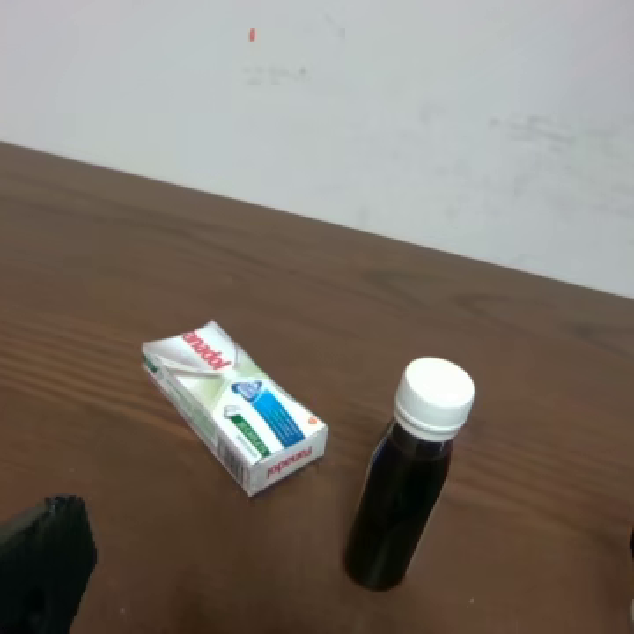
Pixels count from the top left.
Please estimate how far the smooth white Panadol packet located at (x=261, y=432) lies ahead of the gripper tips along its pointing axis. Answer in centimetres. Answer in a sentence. The approach depth from the fingertips to the smooth white Panadol packet located at (x=261, y=432) is about 16.8 centimetres.
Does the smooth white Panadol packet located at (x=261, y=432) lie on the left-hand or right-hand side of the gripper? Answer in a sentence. In this image, the smooth white Panadol packet located at (x=261, y=432) sits on the gripper's left.
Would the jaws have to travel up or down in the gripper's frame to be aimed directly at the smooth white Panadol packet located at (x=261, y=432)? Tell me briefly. Shift down.
